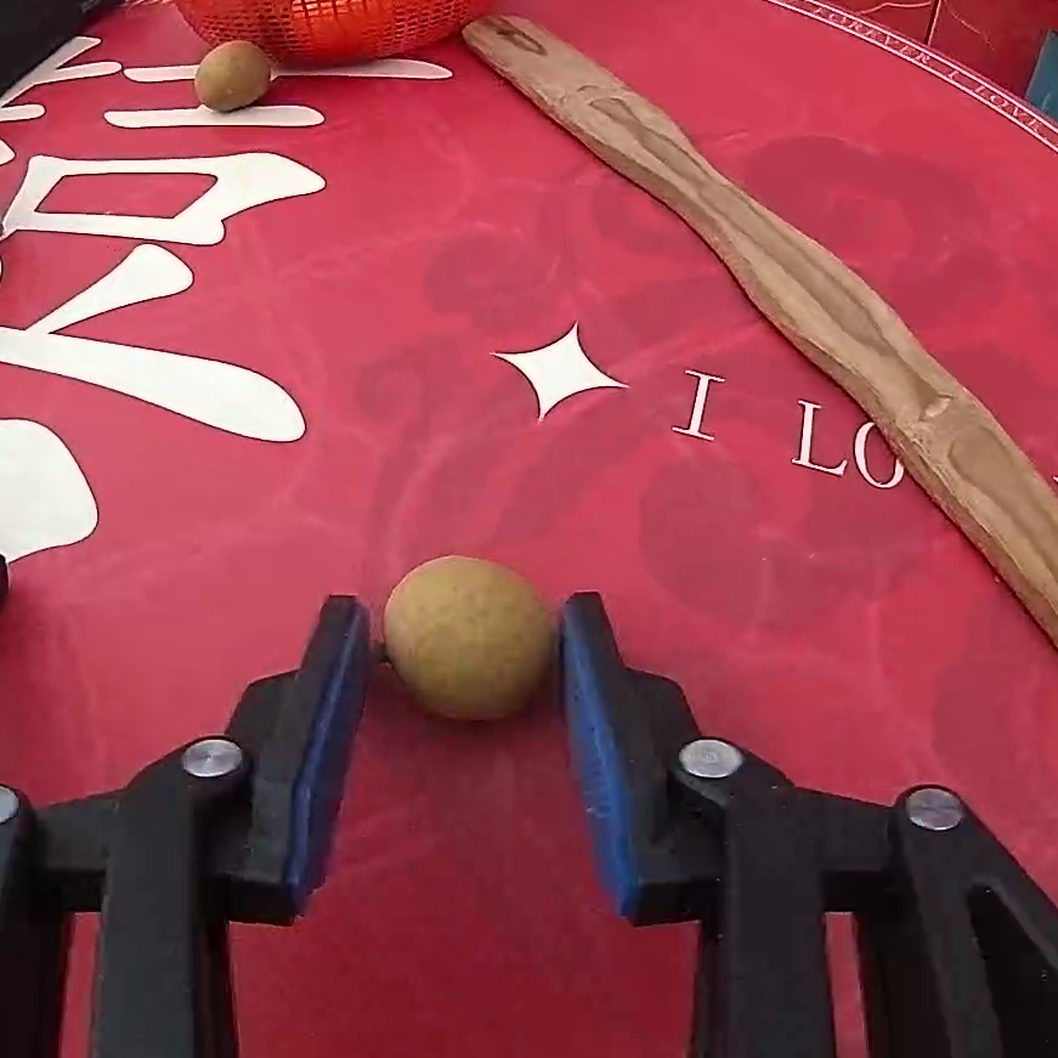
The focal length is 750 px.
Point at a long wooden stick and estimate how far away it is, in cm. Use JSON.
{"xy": [821, 348], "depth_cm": 15.7}
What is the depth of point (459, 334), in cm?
17.4
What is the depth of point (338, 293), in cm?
18.4
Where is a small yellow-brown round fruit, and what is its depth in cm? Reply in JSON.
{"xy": [469, 654], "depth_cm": 10.7}
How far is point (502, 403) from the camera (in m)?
0.161
